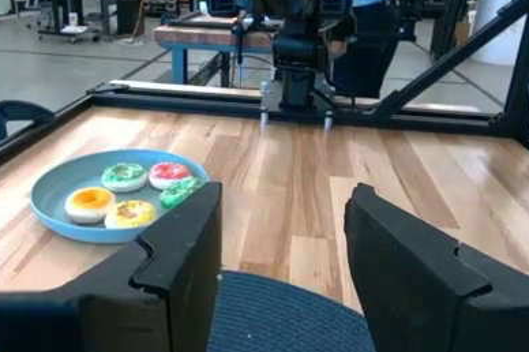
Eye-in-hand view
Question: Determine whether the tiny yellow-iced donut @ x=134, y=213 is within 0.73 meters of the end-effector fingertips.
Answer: Yes.

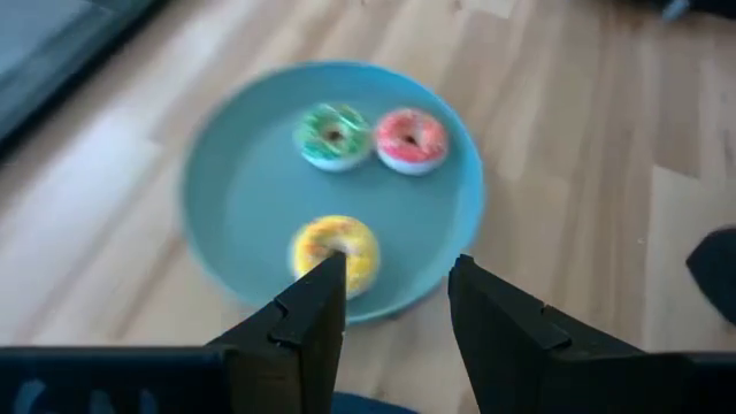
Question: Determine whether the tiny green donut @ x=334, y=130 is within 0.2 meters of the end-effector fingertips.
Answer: Yes.

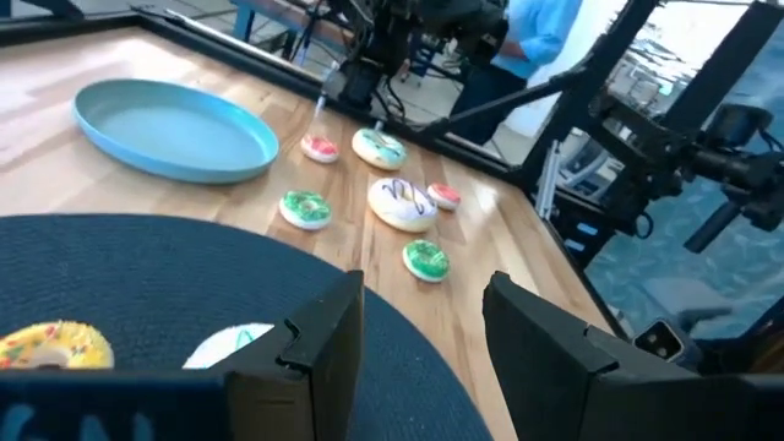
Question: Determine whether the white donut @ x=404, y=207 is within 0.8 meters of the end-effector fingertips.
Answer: Yes.

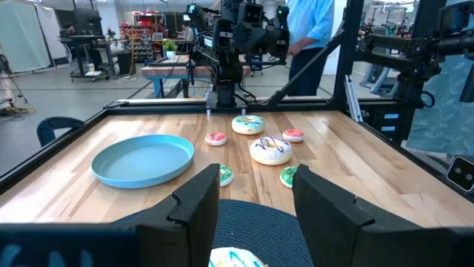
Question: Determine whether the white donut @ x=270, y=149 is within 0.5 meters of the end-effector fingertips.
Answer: Yes.

